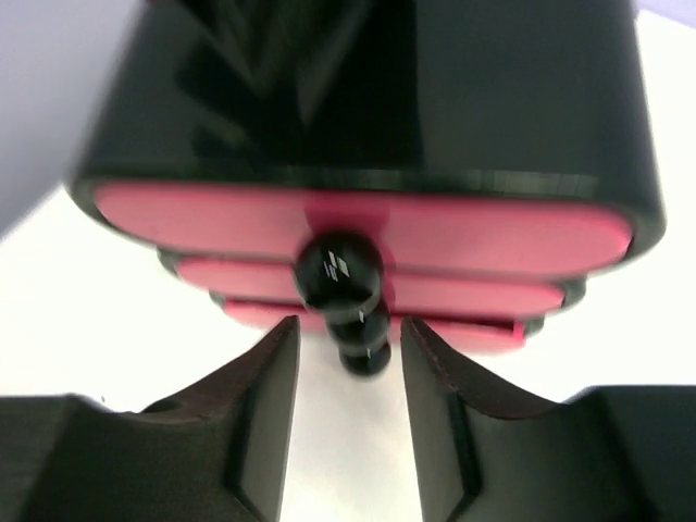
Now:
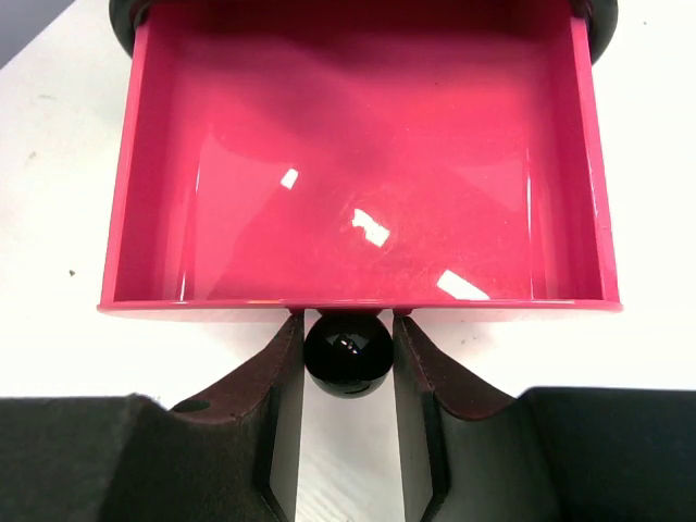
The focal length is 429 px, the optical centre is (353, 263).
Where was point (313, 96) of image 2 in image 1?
hidden
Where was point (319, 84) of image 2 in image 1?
hidden
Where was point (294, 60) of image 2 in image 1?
hidden
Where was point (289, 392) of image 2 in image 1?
on the gripper
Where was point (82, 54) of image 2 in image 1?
hidden
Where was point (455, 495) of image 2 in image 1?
on the gripper
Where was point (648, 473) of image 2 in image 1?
on the gripper
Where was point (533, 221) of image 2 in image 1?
hidden
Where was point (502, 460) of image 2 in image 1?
on the gripper
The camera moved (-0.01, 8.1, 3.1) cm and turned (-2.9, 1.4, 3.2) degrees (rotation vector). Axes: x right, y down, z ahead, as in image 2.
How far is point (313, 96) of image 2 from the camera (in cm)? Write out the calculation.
In image 1: hidden, so can't triangulate
Depth ~ 19.0 cm
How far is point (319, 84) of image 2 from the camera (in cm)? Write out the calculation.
In image 1: hidden, so can't triangulate
Depth ~ 19.1 cm
